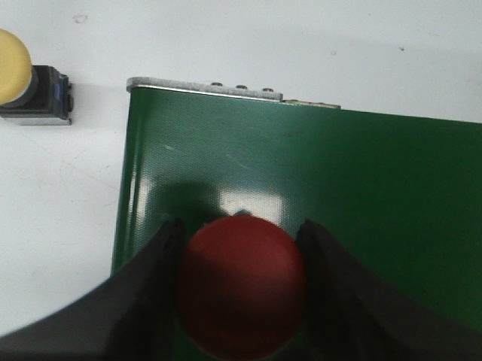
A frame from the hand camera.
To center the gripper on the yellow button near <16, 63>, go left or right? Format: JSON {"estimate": "left"}
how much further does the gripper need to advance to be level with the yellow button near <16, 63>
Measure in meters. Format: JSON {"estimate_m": 0.089}
